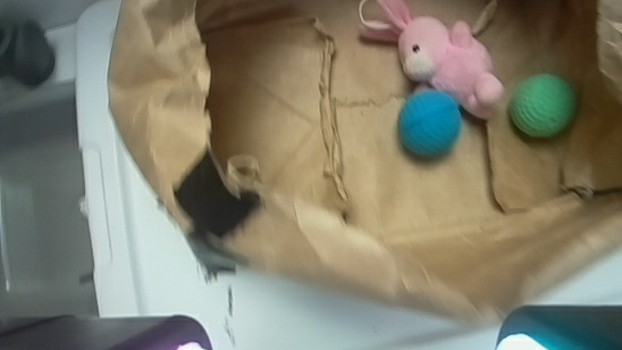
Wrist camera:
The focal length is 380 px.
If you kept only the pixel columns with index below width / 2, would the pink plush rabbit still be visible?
No

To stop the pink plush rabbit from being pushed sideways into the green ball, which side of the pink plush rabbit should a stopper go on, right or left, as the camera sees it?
Right

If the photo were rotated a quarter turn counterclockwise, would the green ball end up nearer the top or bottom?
Top

